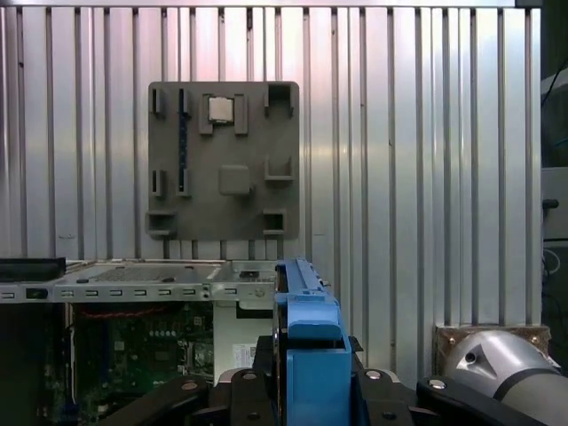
The spot at [25, 109] appears at a camera distance of 48.8 centimeters.
The distance separating the spot at [59, 287] and the spot at [328, 414] is roughly 29.7 centimeters.
The distance from the camera to the spot at [262, 20] is 49.4 centimeters.
Between the spot at [59, 287] and the spot at [112, 215], the one that comes first in depth is the spot at [59, 287].
